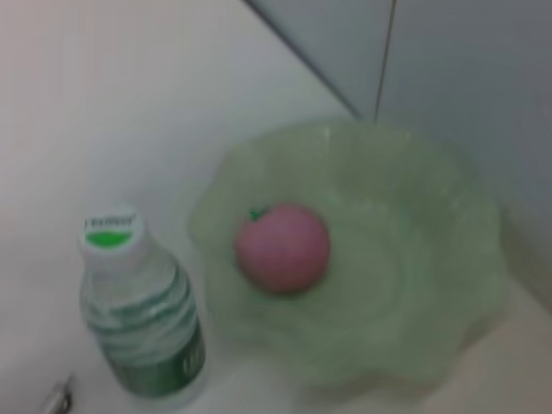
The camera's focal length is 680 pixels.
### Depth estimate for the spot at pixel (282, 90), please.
Roughly 62.1 cm.

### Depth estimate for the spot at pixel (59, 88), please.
Roughly 62.1 cm.

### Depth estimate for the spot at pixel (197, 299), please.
Roughly 49.2 cm.

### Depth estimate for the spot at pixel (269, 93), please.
Roughly 61.8 cm.

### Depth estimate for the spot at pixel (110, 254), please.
Roughly 31.0 cm.

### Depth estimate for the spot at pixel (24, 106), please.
Roughly 60.7 cm.

